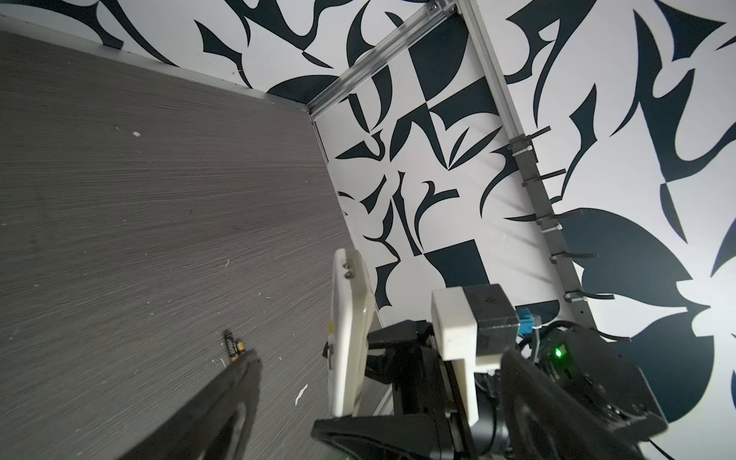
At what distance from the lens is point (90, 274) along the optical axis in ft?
0.952

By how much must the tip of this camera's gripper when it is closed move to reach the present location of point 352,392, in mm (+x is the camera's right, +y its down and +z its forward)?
(-15, 50, 67)

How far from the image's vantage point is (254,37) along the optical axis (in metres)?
0.476

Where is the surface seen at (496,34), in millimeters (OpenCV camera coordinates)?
(244, -355, 529)

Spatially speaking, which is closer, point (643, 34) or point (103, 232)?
point (103, 232)

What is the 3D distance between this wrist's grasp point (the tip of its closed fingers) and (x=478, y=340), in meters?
0.079

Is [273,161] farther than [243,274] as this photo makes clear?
Yes

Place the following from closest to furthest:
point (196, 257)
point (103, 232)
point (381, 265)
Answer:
point (103, 232)
point (196, 257)
point (381, 265)

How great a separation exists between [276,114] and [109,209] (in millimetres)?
373

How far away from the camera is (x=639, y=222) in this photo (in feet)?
1.535

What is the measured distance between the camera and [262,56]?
0.521 metres

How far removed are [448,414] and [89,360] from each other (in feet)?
1.200

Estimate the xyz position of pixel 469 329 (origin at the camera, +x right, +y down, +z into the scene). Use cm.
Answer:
(5.1, 5.6, 14.2)

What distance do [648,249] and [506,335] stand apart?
0.531 m

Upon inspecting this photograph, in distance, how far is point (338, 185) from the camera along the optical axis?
0.773 metres

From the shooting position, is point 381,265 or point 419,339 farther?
point 381,265

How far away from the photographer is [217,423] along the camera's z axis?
7.1cm

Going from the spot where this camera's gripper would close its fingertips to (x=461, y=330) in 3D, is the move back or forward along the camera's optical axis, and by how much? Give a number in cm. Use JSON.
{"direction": "forward", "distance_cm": 4.8}

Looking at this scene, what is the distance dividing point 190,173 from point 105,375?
0.262m

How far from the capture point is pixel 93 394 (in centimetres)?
26.7

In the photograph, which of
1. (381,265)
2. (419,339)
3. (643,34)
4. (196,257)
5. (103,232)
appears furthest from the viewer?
(381,265)

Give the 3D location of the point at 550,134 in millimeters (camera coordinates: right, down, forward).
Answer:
(343, -158, 511)

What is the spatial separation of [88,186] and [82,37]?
0.218 meters

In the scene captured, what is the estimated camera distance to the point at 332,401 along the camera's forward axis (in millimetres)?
163

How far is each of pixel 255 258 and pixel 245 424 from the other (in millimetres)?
408

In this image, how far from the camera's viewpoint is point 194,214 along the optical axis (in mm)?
396

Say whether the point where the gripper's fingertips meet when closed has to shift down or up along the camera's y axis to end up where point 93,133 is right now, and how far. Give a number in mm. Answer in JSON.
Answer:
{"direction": "up", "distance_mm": 152}
